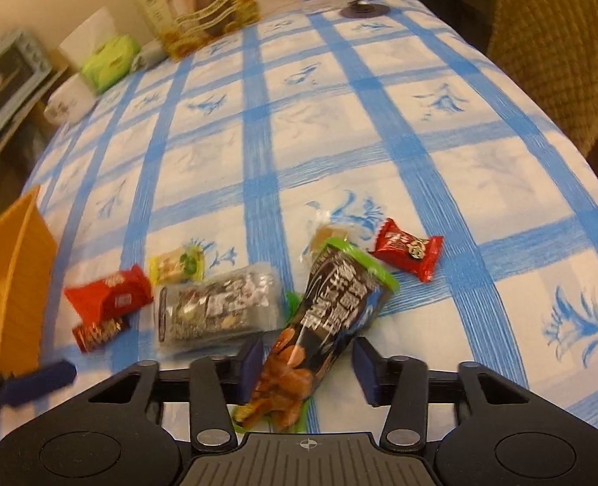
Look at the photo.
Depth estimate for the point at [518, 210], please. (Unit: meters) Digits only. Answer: 0.183
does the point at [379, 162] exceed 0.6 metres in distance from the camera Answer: no
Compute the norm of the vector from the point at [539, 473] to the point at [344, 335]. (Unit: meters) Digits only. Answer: 0.104
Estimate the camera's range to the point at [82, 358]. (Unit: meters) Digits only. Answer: 0.209
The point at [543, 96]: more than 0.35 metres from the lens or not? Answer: yes
